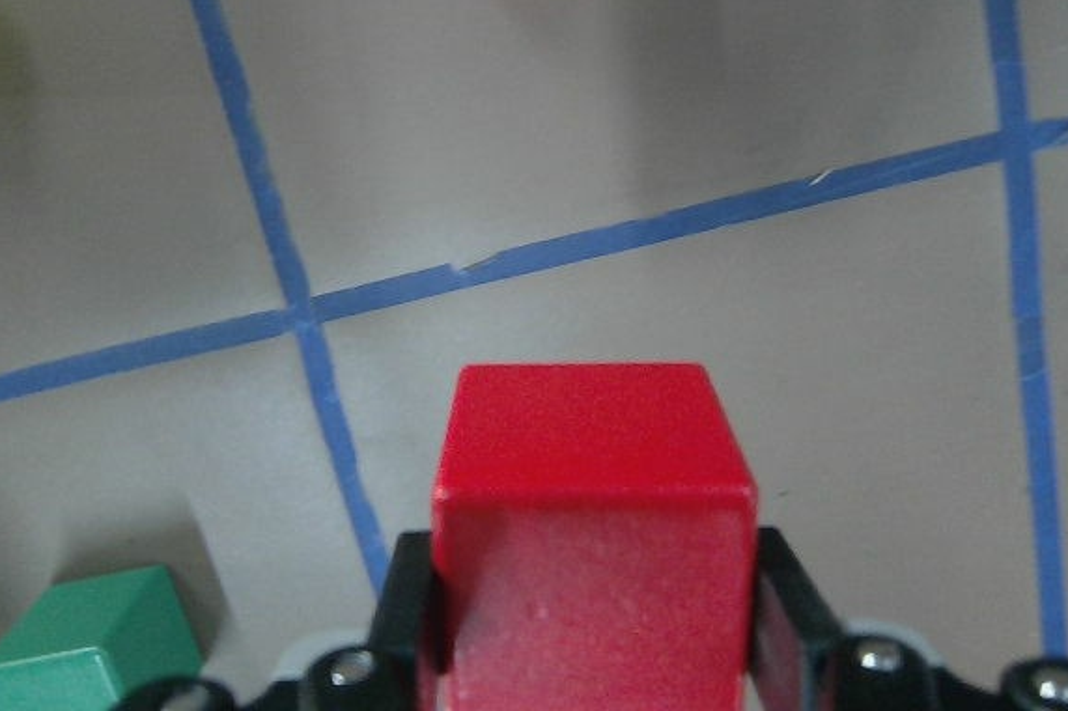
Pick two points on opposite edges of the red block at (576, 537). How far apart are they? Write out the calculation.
True span ≈ 4.9 cm
Edge pixels: (434, 537), (755, 537)
Span in the image = 755 - 434 = 321 px
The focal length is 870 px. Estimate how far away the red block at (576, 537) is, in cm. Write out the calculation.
Distance = focal length * true span / span in the image = 870 * 4.9 / 321 = 13.3 cm
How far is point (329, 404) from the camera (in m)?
0.312
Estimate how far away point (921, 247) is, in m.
0.295
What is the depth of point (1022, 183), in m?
0.289
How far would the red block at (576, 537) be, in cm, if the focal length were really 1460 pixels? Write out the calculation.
Distance = focal length * true span / span in the image = 1460 * 4.9 / 321 = 22.3 cm
